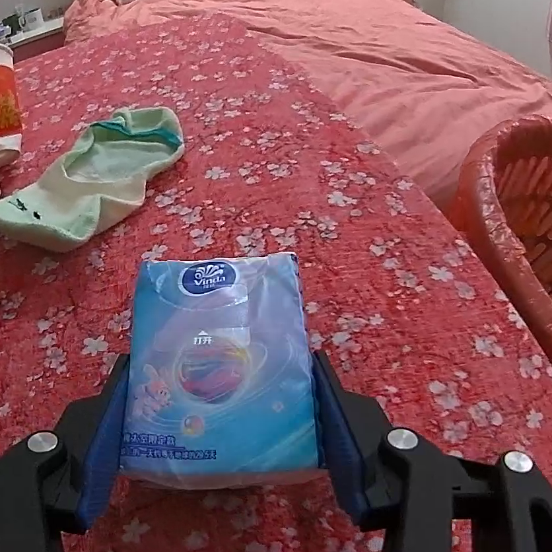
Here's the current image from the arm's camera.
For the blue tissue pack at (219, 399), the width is 5 centimeters.
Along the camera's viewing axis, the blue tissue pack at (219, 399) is 9 centimeters out.
